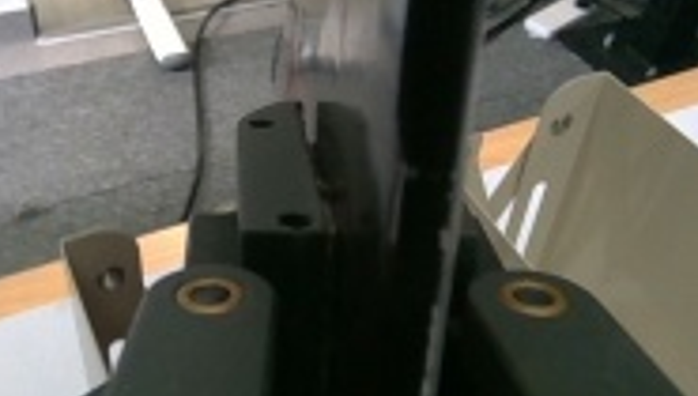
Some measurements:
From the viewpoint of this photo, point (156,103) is 161.1 cm away.
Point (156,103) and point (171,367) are 160.3 cm apart.
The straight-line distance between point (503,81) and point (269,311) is 173.5 cm.
